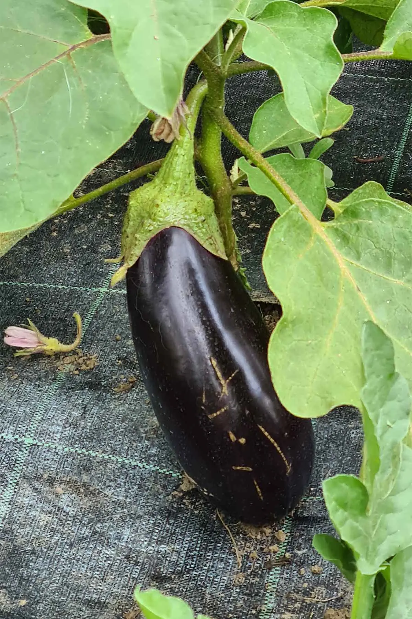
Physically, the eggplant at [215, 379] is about 17 centimetres in length.
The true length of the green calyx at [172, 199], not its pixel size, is 12 centimetres.
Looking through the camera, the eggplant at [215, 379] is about 54 centimetres away.
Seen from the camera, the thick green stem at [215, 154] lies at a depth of 58 centimetres.
